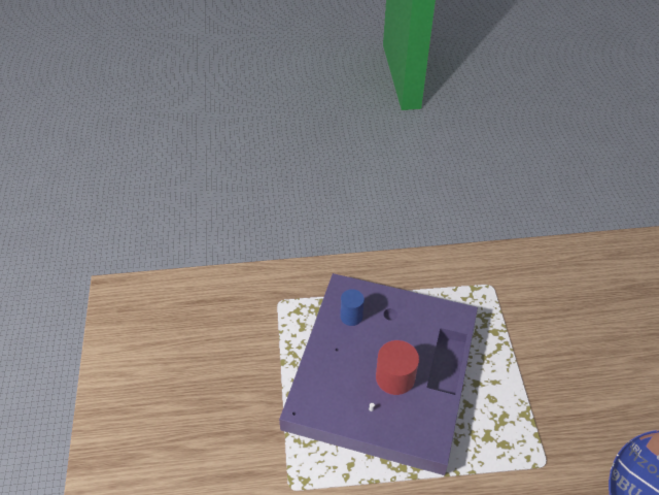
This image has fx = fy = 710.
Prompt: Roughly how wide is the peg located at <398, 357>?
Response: 4.4 cm.

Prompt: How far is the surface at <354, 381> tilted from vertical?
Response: 90°.

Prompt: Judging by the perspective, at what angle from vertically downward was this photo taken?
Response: 40°.

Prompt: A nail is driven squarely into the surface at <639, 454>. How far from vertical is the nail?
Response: 20°.

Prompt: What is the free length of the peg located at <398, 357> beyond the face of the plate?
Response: 4.2 cm.

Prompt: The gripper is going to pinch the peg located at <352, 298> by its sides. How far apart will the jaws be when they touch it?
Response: 2.7 cm.

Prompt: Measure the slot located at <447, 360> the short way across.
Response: 3.2 cm.

